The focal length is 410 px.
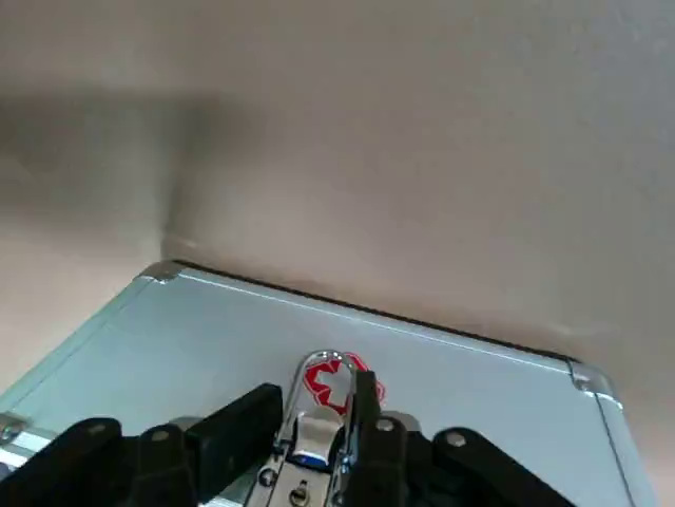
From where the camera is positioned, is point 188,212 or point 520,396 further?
point 188,212

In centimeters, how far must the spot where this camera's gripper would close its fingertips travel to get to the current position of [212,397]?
4.1

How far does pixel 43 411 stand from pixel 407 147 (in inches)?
6.70

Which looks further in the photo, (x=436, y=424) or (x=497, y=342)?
(x=497, y=342)

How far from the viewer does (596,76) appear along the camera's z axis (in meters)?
0.139

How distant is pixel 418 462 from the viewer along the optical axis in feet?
0.332

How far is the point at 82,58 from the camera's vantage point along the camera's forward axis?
7.22 inches

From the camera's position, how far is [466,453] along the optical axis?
0.316ft

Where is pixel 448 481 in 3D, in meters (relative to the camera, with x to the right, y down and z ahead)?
(0.026, 0.053, 0.096)

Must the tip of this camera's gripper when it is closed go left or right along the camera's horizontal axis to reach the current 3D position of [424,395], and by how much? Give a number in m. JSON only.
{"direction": "right", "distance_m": 0.044}

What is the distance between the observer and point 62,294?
0.916 ft

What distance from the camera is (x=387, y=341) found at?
0.195 m

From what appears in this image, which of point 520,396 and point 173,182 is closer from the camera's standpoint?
point 520,396

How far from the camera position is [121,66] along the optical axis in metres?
0.180

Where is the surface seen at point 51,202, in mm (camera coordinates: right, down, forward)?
(-168, -33, 236)

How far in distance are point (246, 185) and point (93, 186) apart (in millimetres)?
93

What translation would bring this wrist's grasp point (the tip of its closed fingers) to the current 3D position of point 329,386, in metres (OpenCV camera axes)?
(0.004, 0.000, 0.008)

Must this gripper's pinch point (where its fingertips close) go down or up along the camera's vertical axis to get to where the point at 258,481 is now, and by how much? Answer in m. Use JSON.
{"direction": "down", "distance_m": 0.018}

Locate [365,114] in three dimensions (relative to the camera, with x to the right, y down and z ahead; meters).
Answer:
(0.011, -0.058, 0.165)

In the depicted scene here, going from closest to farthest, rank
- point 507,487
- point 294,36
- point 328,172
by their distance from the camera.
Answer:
point 507,487, point 294,36, point 328,172

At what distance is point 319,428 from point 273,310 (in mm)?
77

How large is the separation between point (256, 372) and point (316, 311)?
4.8cm

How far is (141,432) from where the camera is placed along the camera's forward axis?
14.4 cm

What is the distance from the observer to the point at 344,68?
0.518 feet

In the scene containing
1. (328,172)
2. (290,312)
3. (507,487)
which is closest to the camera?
(507,487)

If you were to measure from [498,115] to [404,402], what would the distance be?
118 millimetres

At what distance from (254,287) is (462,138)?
4.97 inches
